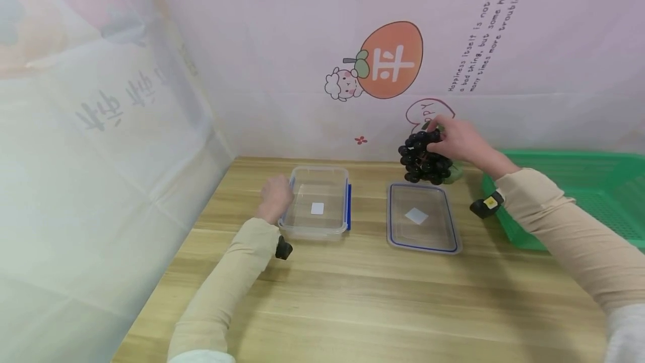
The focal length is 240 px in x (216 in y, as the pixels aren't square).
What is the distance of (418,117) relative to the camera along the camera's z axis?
22.73 inches

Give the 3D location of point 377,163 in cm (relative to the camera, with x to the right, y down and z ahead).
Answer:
(18.4, -6.0, 72.6)

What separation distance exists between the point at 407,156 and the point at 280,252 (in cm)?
32.3

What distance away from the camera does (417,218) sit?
55.9cm

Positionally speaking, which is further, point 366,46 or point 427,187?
point 427,187

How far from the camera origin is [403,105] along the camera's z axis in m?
0.56

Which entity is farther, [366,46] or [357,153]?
[357,153]

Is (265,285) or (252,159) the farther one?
(252,159)

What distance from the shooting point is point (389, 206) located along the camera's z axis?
58.6 cm

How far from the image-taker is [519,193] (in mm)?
308

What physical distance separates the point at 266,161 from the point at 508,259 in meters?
0.66

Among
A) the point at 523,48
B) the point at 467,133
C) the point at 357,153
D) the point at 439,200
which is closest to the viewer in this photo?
the point at 467,133

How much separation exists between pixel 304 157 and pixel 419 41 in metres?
0.44

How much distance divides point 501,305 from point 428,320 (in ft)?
0.45

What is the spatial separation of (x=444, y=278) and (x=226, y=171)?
2.062ft

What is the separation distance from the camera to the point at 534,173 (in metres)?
0.31

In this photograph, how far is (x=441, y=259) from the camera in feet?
1.57

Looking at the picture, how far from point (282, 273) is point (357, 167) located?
0.41 metres

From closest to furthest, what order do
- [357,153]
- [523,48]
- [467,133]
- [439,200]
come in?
[467,133]
[523,48]
[439,200]
[357,153]

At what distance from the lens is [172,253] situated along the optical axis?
51.8cm

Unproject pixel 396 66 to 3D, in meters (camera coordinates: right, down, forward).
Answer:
(0.161, -0.257, 0.484)

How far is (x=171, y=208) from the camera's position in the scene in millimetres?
534

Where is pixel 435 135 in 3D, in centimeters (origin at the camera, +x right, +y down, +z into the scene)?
(22.4, -9.6, 45.3)
